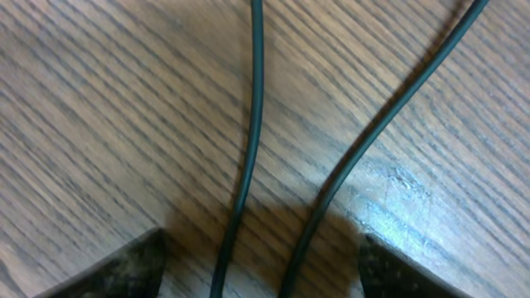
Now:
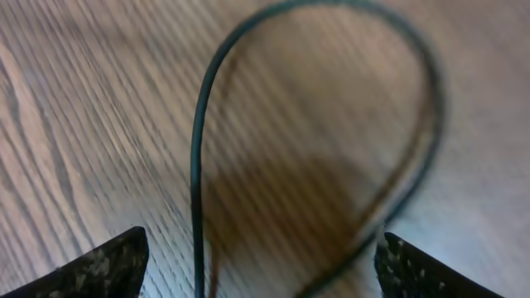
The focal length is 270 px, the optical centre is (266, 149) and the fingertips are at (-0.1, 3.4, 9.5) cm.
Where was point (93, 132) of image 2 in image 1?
[12, 192]
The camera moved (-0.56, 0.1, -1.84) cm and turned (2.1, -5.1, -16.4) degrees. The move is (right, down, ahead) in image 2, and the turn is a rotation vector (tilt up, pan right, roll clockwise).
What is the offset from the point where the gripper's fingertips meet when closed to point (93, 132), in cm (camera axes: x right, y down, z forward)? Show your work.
In image 1: (12, 192)
Lens distortion: small
Without the rotation = (12, 192) rotated by (-2.1, 5.1, 16.4) degrees = (50, 133)
Parallax in x = 50 - 93 = -43 px
Pixels from centre = 50 - 266 = -216 px
Depth = (focal length * move right - pixels from centre * move ahead) / parallax = (270 * (-0.56) - (-216) * (-1.84)) / (-43) = (-151.2 - 397.44) / (-43) = -548.64 / (-43) = 12.8 cm
Right of the camera = (x - centre x) * depth / focal length = (93 - 266) * 12.8 / 270 = -8.2 cm
Down from the camera = (y - centre y) * depth / focal length = (132 - 149) * 12.8 / 270 = -0.8 cm
Offset = (right, down, depth) - fingertips = (-8.2, -0.8, 12.8) - (-0.1, 3.4, 9.5) = (-8.1, -4.2, 3.3) cm
Between the fingers? no
